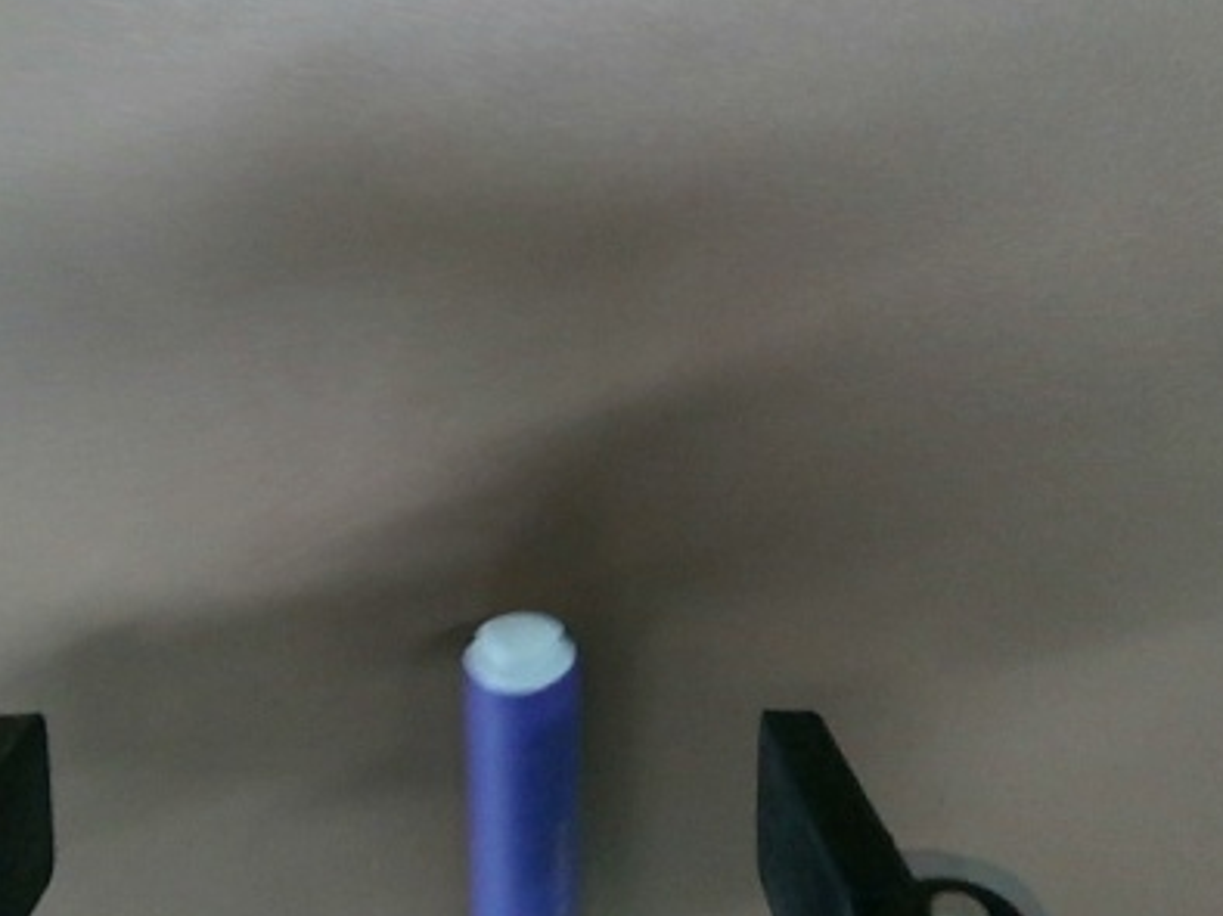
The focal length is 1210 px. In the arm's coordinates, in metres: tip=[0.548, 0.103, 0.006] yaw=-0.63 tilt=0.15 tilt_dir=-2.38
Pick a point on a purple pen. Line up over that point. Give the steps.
Purple pen: pixel (523, 678)
Where the gripper would land: (413, 692)
Gap right in the picture ≈ 0.016 m
Gap up in the picture ≈ 0.009 m
Picture right, in the arm's axes = (cos(yaw), sin(yaw)) = (cos(-0.63), sin(-0.63)) = (0.808, -0.589)
Picture up, in the arm's axes = (-sin(yaw), cos(yaw)) = (0.589, 0.808)
Move = gap right × picture right + gap up × picture up = 0.016 × (0.808, -0.589) + 0.009 × (0.589, 0.808) = (0.018, -0.002) m
Target = tip + move = (0.548, 0.103) + (0.018, -0.002) = (0.566, 0.101) m
Length of the move = √(0.018² + (-0.002)²) = 0.018 m
Already lined up (within 0.02 m)? 0.018 < 0.02, so yes
